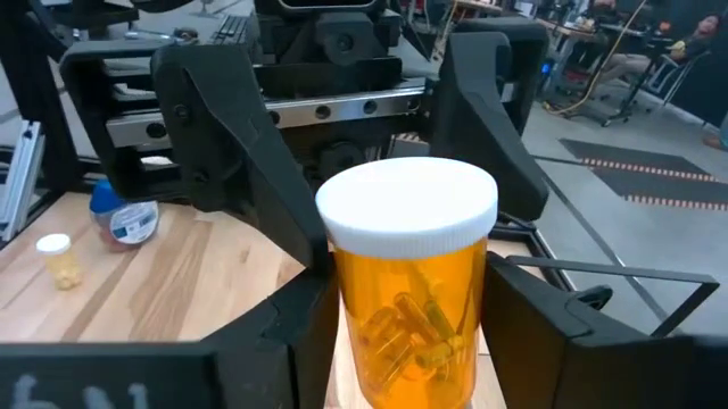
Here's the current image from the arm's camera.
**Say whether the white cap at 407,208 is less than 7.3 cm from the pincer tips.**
yes

